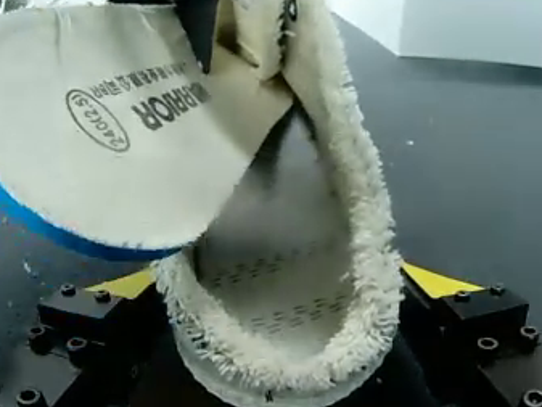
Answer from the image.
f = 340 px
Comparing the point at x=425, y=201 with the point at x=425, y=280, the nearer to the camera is the point at x=425, y=280.
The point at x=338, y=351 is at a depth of 8.0 cm.
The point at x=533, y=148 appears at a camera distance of 20.8 cm.
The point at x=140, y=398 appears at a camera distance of 9.7 cm.
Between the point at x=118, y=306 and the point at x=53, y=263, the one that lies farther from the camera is the point at x=53, y=263.
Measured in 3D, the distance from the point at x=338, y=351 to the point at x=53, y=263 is 13.3 cm.
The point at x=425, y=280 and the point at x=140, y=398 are 10.1 cm apart.
